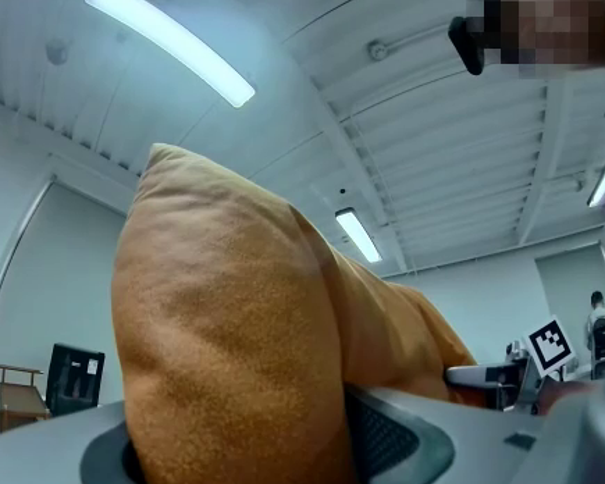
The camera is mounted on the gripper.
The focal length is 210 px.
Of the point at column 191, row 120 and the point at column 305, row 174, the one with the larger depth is the point at column 305, row 174.
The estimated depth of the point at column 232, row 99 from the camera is 116 cm.
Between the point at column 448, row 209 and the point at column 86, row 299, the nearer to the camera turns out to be the point at column 86, row 299.
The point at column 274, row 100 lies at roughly 150 cm from the camera.
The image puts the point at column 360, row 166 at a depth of 186 cm.
